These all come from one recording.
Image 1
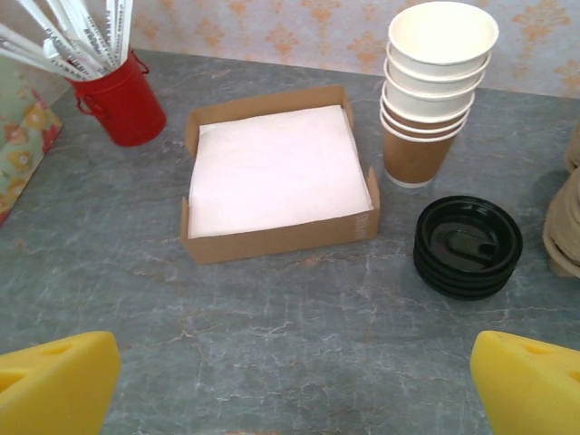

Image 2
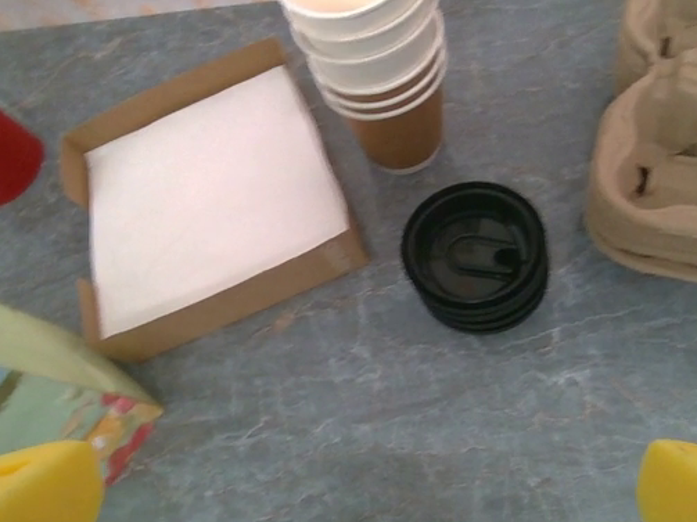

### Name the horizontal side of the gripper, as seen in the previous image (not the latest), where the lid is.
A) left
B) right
B)

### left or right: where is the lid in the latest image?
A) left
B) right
B)

